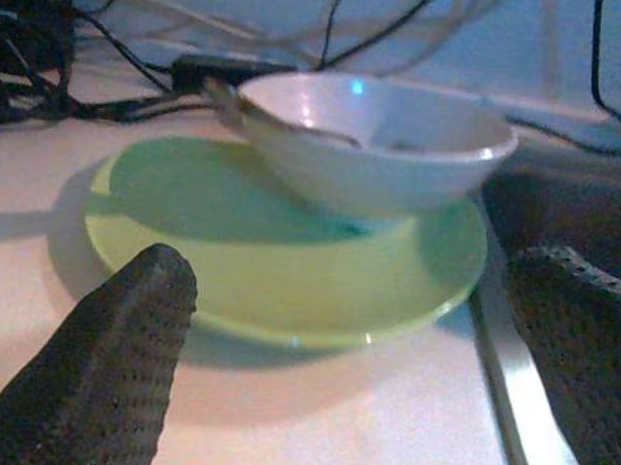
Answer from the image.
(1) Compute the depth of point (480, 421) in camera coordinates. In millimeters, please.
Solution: 189 mm.
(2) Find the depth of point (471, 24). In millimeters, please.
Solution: 508 mm.
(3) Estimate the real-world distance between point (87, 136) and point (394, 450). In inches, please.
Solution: 13.1 in.
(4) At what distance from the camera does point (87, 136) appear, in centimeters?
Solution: 39.1 cm.
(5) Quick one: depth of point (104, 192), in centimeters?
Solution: 27.8 cm.
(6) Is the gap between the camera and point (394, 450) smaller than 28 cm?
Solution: Yes.
